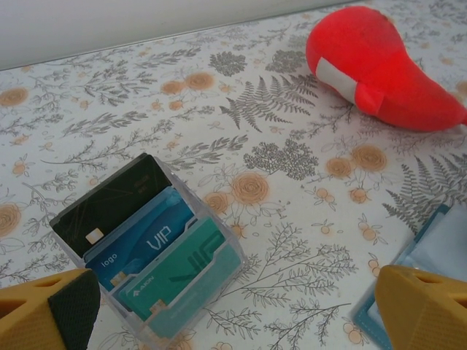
How far does the TCP still need to travel forward to reach the level of the card holder at pixel (x=438, y=249) (centimetres)?

13.7 centimeters

Does the card holder at pixel (x=438, y=249) sit on the left-hand side of the gripper in this picture? Write 1 for yes and 0 for no.

0

